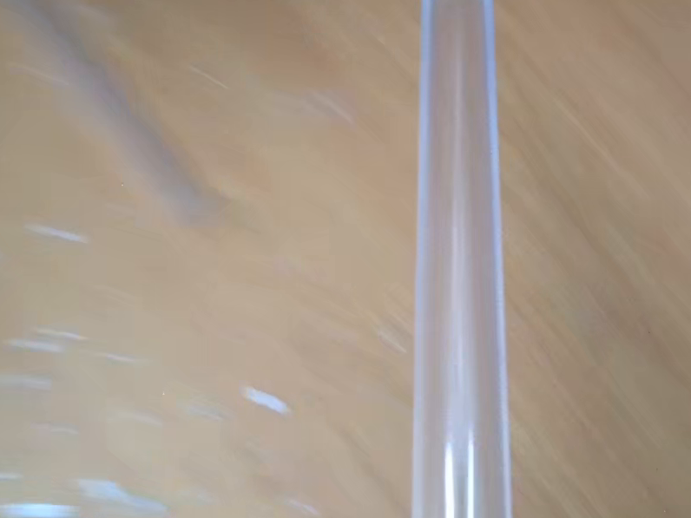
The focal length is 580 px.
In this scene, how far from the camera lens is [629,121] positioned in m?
0.319

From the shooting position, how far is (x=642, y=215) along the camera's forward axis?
0.291m

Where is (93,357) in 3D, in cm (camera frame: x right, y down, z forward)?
(-9.1, 3.6, 23.4)

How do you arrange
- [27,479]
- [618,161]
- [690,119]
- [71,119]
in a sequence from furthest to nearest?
[690,119], [618,161], [71,119], [27,479]

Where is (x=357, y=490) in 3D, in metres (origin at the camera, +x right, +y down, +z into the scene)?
(0.005, 0.083, 0.217)

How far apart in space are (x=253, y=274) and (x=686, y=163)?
0.791ft

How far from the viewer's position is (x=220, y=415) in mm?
228

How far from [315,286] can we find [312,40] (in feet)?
0.415

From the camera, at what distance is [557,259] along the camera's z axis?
27.3 centimetres

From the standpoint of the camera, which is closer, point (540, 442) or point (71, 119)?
point (540, 442)

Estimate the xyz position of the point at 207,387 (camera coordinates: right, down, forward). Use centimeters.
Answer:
(-5.1, 4.7, 23.2)

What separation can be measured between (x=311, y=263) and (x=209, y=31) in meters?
0.121

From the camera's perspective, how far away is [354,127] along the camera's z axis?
0.295 meters

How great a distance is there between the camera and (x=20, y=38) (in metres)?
0.296

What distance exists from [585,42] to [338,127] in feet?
0.532

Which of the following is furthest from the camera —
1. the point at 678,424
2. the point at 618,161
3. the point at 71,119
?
the point at 618,161

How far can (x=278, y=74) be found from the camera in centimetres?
30.4

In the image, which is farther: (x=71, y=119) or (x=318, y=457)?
(x=71, y=119)

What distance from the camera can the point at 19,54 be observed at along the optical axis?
29.2 cm

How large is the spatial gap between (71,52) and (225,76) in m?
0.063

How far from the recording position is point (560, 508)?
0.719 feet

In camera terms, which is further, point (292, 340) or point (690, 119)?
point (690, 119)

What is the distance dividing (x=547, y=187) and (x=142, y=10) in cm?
20.6
